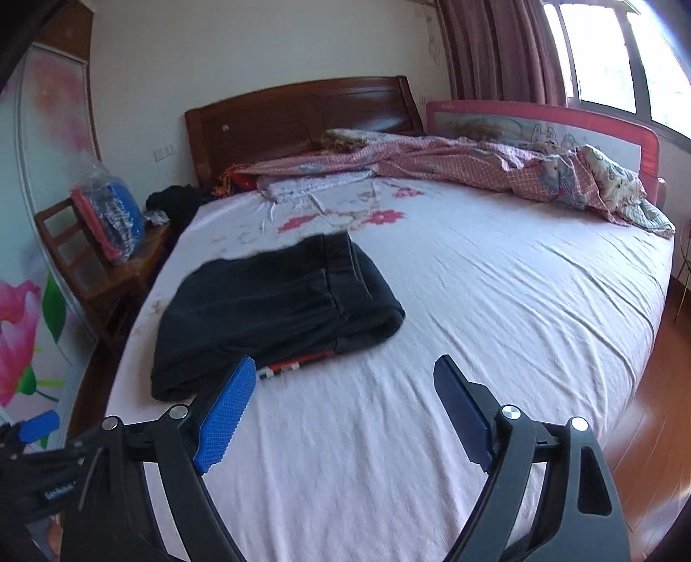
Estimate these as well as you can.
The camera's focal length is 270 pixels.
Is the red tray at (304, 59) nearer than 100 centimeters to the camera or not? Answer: Not found.
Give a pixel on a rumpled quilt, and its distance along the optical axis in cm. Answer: (497, 169), 68 centimeters
